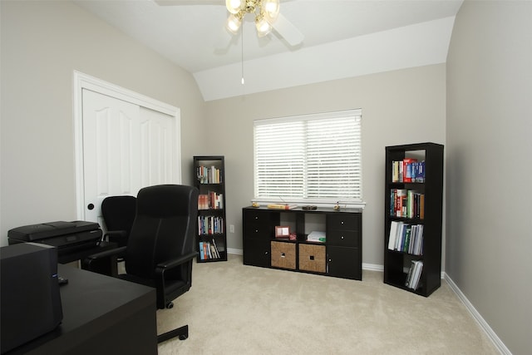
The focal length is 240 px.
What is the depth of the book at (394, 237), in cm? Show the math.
Edge pixels: (397, 221), (392, 249)
Real size ≈ 31.8 cm
Size in pixels = sqrt((397 - 392)^2 + (249 - 221)^2) = 28 px
Depth = focal length * real size / size in pixels = 240 * 31.8 / 28 = 272.6 cm
